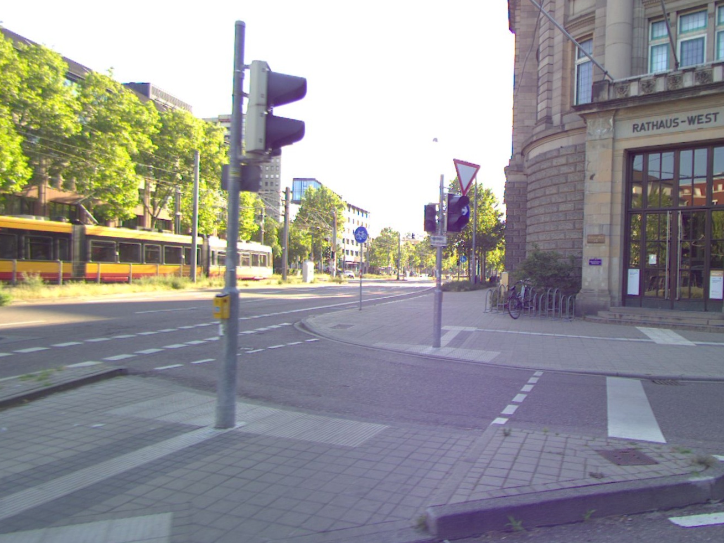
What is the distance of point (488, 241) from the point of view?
6306cm

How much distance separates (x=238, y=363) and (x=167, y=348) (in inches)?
75.2

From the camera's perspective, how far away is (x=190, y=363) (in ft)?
27.1

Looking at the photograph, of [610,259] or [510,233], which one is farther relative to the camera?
[510,233]

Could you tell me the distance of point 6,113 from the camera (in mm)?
40912

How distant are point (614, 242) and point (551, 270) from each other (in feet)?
7.70

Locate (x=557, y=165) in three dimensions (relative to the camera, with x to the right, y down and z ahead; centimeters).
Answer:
(753, -390, 2014)

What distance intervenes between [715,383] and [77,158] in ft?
162

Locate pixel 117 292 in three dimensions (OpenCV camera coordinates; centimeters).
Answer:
(-906, 76, 2190)

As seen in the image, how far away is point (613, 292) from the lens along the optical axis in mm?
17155

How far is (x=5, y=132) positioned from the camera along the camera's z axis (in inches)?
1377

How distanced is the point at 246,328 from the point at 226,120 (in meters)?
8.30

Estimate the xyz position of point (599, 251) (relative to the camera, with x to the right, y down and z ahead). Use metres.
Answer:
(7.91, -0.64, 17.32)

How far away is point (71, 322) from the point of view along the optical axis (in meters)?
12.8

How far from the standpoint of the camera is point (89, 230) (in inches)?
1327

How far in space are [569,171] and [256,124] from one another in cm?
1730

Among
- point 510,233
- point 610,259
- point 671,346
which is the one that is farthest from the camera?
point 510,233

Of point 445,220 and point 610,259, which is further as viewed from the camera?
point 610,259

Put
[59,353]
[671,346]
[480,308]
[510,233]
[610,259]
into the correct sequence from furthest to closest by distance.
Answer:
[510,233], [480,308], [610,259], [671,346], [59,353]

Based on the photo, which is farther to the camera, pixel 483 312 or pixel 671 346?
pixel 483 312

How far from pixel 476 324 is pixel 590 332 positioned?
2.91 meters

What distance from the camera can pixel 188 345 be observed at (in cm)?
1011

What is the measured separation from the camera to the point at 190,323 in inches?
529
